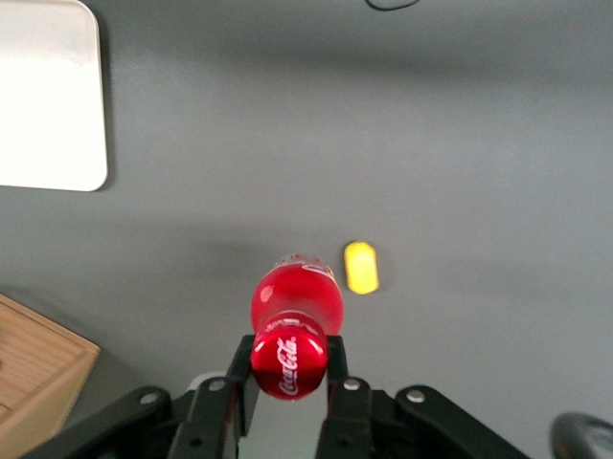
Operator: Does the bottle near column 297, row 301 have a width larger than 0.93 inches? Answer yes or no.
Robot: Yes.
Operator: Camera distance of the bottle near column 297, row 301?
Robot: About 6.5 inches.
